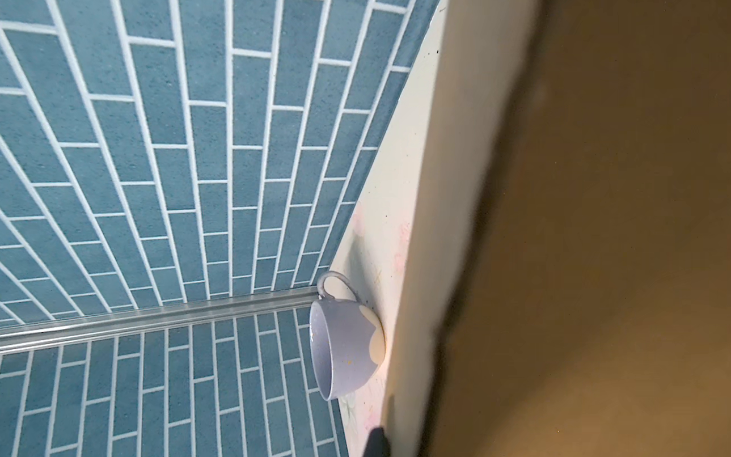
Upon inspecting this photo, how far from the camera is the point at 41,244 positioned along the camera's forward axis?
539 millimetres

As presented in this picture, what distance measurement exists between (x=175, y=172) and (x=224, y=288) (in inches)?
13.89

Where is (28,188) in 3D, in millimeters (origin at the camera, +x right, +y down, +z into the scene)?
(-378, -43, 454)

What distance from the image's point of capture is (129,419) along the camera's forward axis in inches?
27.54

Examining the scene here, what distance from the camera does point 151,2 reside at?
0.321m

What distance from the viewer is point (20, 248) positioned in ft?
1.767

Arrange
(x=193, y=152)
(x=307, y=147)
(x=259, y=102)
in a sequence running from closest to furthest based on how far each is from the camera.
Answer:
(x=259, y=102), (x=193, y=152), (x=307, y=147)

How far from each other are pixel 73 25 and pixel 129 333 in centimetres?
59.6

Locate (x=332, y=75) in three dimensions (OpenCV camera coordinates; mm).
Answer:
(-34, -156, 417)

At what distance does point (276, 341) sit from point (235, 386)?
0.361 ft

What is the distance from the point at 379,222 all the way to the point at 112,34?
0.321 meters

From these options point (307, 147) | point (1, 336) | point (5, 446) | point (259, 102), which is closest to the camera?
point (259, 102)

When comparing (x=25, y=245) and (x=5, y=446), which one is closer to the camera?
(x=25, y=245)

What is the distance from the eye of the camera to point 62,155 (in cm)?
42.6

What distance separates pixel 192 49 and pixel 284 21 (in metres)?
0.087

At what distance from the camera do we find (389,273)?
47.5 cm

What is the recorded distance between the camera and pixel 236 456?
71.1cm

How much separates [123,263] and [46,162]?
0.230 meters

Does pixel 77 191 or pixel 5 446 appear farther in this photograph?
pixel 5 446

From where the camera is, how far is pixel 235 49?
0.369 m

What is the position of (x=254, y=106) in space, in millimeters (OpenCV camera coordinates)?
(-121, -126, 431)

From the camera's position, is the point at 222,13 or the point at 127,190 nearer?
the point at 222,13

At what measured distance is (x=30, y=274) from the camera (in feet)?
1.932
